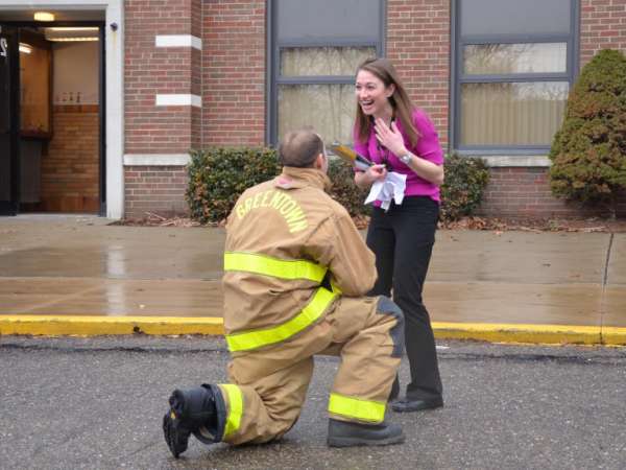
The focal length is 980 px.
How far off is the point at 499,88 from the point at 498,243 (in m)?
3.40

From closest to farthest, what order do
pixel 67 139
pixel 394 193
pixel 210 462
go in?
pixel 210 462 → pixel 394 193 → pixel 67 139

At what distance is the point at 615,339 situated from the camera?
6254 millimetres

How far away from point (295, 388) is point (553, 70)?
10086mm

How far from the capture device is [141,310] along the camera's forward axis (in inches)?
280

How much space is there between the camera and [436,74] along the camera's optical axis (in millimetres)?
13312

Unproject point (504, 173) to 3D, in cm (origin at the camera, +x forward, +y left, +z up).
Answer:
(1317, -257, 82)

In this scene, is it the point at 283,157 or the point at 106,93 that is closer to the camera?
the point at 283,157

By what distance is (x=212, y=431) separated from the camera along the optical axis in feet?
13.0

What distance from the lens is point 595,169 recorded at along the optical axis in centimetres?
1192

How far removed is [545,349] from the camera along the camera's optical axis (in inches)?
244

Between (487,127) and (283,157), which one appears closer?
(283,157)

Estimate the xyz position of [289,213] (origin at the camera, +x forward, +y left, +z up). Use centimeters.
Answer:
(400, 10, 9)

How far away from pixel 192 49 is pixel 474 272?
6192 millimetres

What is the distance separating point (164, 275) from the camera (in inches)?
352

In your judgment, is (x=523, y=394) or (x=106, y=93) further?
(x=106, y=93)

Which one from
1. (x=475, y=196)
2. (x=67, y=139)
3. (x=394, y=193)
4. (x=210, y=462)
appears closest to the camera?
(x=210, y=462)

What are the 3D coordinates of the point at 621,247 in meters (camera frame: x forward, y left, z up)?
(10.48, -3.29, -0.13)

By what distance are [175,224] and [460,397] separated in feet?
27.4

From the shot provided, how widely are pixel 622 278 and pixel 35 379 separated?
17.4 feet

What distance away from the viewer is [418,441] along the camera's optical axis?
4.30 metres

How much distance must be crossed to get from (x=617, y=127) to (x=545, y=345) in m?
6.24

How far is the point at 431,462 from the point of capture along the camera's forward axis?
13.1 feet
